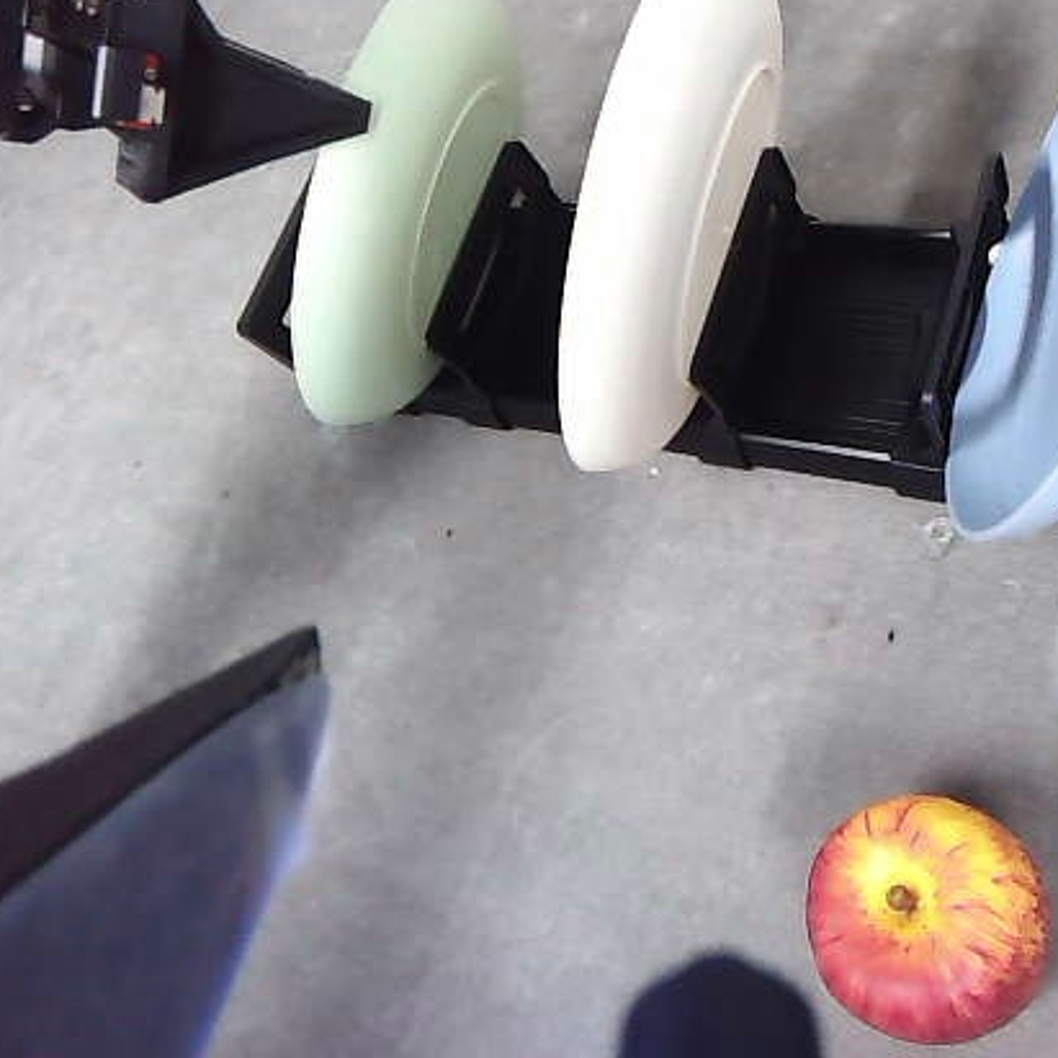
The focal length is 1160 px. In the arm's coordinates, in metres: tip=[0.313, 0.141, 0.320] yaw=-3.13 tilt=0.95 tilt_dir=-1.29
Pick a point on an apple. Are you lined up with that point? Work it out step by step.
Apple: pixel (925, 889)
Where the gripper would land if lowered straight down: (999, 938)
Error right in the picture ≈ -0.020 m
Error up in the picture ≈ 0.014 m
Picture right, in the arm's axes = (cos(yaw), sin(yaw)) = (cos(-3.13), sin(-3.13)) = (-1.000, -0.012)
Picture up, in the arm's axes = (-sin(yaw), cos(yaw)) = (0.012, -1.000)
Move = error right · picture right + error up · picture up = -0.020 · (-1.000, -0.012) + 0.014 · (0.012, -1.000) = (0.020, -0.014) m
Goal = tip + move = (0.313, 0.141) + (0.020, -0.014) = (0.333, 0.127) m
Length of the move = √(0.020² + (-0.014)²) = 0.024 m
Lined up (within 0.02 m)? 0.024 ≥ 0.02, so no
